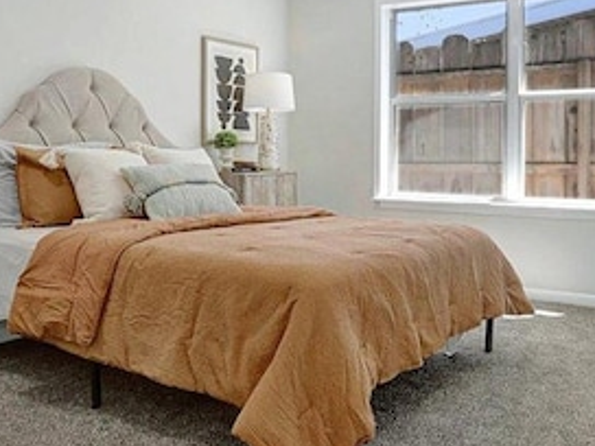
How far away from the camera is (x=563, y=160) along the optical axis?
4.44 meters

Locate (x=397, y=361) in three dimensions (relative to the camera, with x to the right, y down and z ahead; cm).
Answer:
(35, 47, 234)

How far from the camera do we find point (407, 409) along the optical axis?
2.65 m

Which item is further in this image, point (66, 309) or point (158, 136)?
point (158, 136)

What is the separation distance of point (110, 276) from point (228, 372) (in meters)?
0.70

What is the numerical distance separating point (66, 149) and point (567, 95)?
317cm

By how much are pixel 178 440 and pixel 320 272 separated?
0.83 metres

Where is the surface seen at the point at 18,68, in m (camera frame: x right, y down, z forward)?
(-1.49, -0.84, 3.67)

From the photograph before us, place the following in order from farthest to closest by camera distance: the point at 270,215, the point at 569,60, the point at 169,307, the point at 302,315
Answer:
the point at 569,60, the point at 270,215, the point at 169,307, the point at 302,315

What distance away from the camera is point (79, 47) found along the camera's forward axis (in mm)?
3965

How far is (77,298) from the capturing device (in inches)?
106

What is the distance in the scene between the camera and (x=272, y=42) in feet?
17.6

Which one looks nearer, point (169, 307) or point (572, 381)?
point (169, 307)

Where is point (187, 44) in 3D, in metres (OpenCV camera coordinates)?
(-0.76, -1.25, 4.64)

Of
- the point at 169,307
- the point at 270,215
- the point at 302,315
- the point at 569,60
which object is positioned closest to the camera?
the point at 302,315

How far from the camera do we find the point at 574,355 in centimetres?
327

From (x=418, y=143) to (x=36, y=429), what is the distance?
342 centimetres

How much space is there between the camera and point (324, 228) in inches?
122

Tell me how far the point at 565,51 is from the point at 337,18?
70.9 inches

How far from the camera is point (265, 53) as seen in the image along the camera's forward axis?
5299 millimetres

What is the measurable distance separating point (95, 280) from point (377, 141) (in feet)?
9.68

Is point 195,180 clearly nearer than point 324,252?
No

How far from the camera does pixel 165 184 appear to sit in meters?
3.41
